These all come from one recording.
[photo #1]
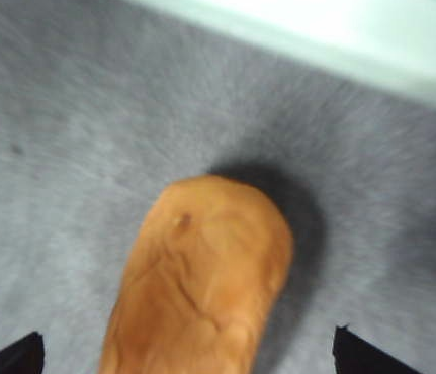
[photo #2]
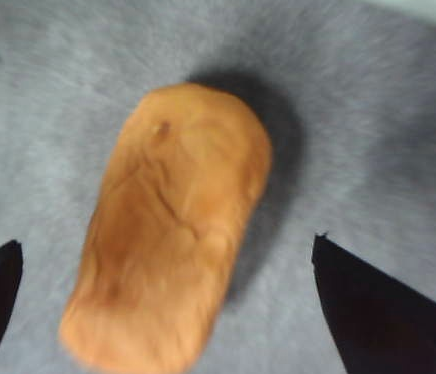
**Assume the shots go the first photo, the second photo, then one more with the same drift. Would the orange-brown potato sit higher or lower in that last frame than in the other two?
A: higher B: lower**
A: higher

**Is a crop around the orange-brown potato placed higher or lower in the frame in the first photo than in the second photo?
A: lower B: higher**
A: lower

